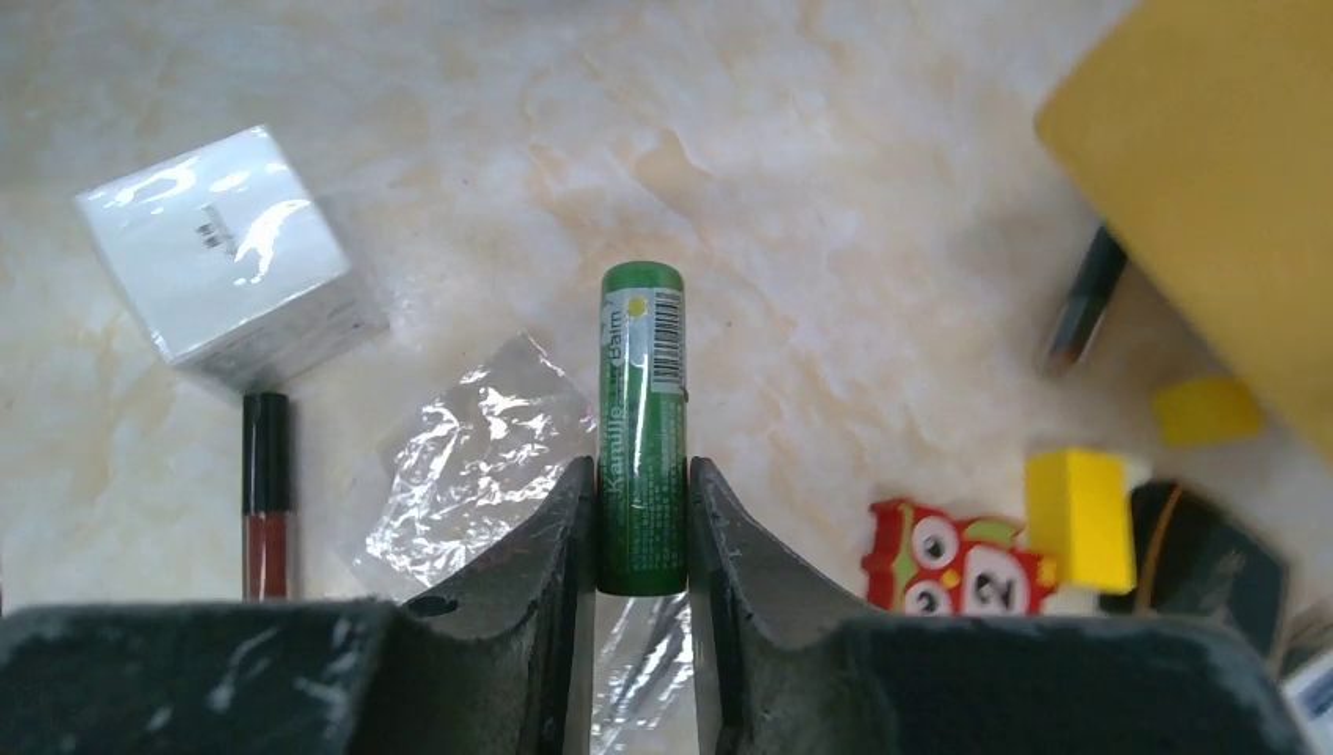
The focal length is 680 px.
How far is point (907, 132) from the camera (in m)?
0.316
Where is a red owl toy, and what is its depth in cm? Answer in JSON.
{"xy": [947, 567], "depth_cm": 24.0}
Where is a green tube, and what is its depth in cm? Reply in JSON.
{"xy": [640, 397], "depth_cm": 13.6}
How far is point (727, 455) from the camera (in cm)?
25.3
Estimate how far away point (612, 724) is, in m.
0.220
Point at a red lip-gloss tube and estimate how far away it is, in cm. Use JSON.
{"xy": [266, 441], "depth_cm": 21.1}
